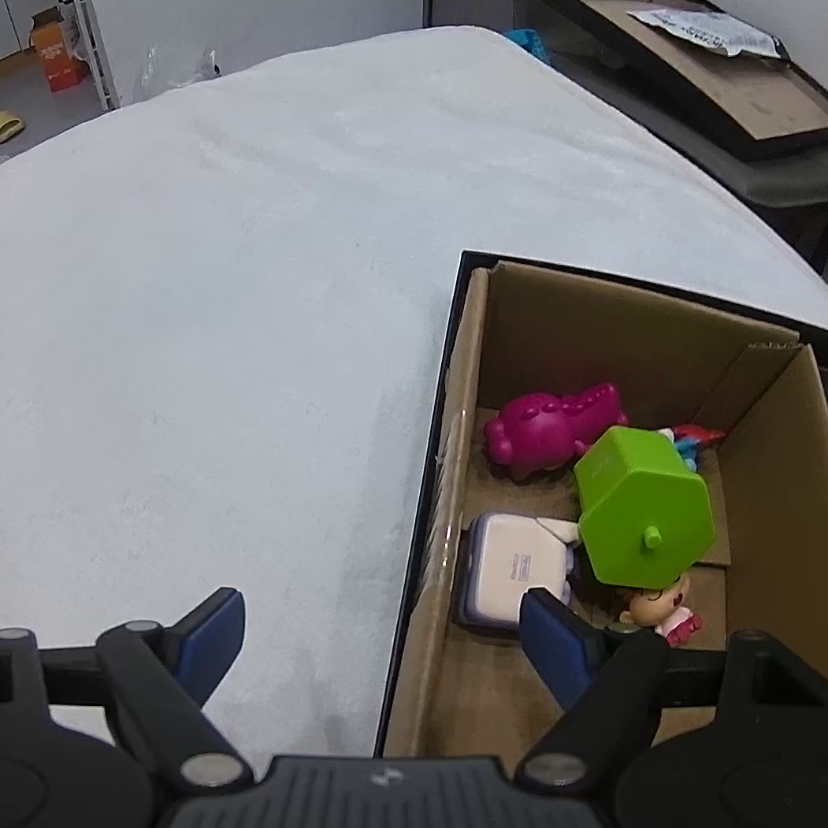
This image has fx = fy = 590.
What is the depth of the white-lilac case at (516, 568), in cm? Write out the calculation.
Real size: about 4.1 cm
Endpoints: (509, 632), (522, 516)
Apparent size = sqrt((522 - 509)^2 + (632 - 516)^2) = 117 px
Depth = focal length * real size / apparent size = 590 * 4.1 / 117 = 20.7 cm
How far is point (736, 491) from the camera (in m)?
0.24
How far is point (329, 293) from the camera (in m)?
0.33
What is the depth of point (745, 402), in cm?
22.7
